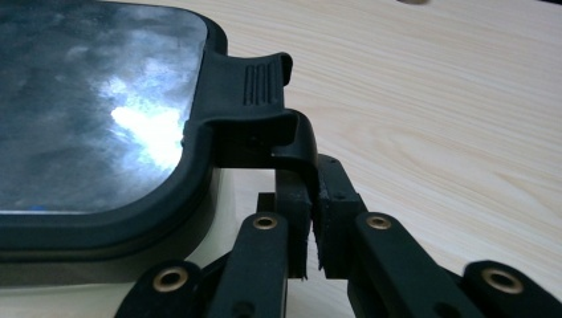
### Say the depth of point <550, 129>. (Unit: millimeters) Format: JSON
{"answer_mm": 213}

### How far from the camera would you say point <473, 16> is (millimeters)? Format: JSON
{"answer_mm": 334}

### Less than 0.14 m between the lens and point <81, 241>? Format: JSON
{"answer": true}

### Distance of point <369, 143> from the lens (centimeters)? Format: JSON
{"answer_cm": 19.5}

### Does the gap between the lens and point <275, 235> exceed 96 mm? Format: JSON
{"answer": false}

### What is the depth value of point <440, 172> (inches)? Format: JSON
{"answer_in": 7.2}

